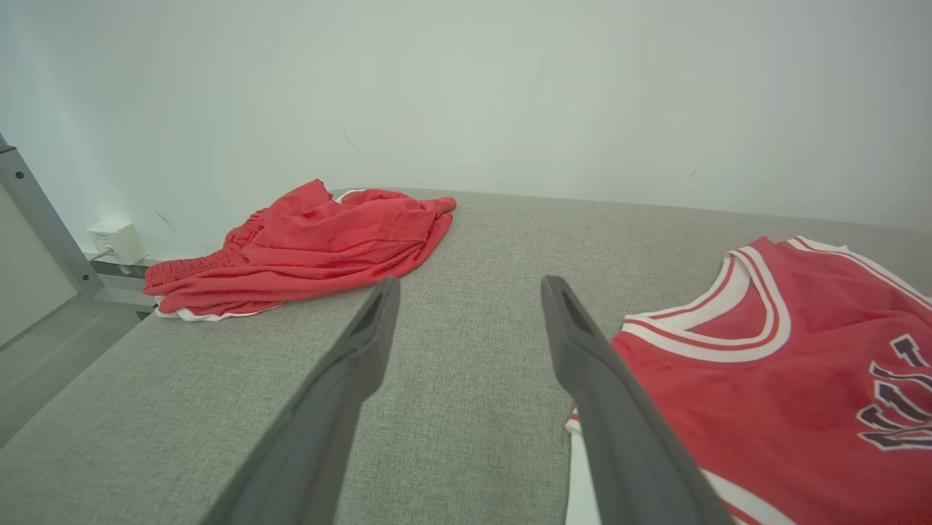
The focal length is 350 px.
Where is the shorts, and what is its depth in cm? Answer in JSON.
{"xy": [314, 241], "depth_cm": 27.7}
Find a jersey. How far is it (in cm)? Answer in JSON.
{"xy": [786, 386], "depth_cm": 18.0}
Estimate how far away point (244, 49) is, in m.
0.546
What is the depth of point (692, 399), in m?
0.186
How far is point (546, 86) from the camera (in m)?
0.526
